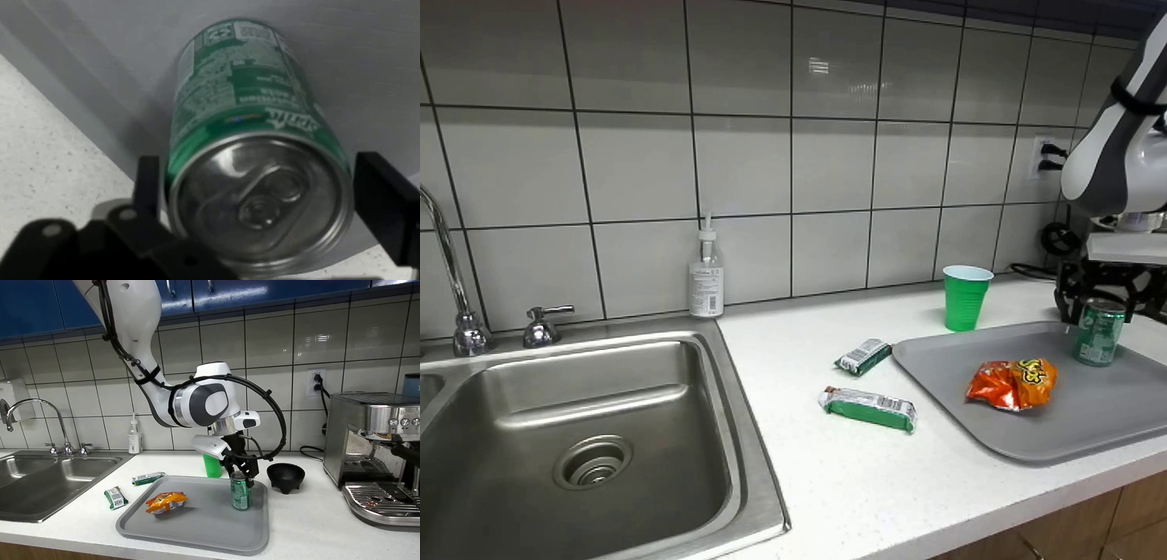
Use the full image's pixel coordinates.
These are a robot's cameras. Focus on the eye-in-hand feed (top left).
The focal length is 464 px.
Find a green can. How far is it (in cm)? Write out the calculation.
Position in the image: (253, 122)
Edges: (169, 148), (342, 148)
Size in the image = 342 - 169 = 173 px
Physical size ≈ 5.2 cm
Depth = focal length · physical size / size in the image = 464 · 5.2 / 173 = 13.9 cm
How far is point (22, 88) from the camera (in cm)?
24.0
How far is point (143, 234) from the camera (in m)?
0.11
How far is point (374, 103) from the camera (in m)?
0.23
